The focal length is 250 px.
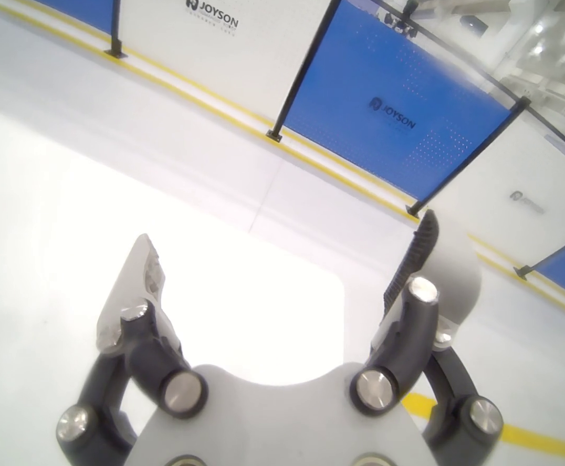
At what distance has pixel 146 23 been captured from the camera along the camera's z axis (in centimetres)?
180.2

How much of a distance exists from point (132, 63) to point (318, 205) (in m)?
1.896

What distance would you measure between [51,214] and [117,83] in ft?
6.273

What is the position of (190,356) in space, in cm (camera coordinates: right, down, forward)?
(-11.8, 15.8, 32.8)

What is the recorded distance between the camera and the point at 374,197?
2082 millimetres

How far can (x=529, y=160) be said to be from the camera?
181.7 cm

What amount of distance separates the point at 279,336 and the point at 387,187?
2.167 metres

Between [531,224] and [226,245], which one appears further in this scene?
[531,224]

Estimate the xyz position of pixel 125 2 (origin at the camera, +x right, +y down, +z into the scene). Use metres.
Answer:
(-1.193, -1.740, 1.729)

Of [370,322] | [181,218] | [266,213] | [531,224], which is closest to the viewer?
[181,218]

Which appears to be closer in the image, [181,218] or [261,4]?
[181,218]

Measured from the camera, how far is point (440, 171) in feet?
6.709

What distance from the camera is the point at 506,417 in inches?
51.81

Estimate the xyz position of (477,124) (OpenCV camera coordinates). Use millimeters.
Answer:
(1440, -800, 1752)

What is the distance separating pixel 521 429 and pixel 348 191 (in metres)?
1.793

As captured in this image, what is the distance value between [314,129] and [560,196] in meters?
2.153

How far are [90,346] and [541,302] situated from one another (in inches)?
132.98

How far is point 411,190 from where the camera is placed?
221.9 cm

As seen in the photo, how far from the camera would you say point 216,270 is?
419 millimetres

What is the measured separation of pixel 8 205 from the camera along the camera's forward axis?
0.343 metres

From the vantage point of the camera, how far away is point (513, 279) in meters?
2.280

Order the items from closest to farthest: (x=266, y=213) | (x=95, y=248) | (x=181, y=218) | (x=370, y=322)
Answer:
(x=95, y=248) → (x=181, y=218) → (x=370, y=322) → (x=266, y=213)

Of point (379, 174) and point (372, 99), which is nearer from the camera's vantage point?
point (372, 99)
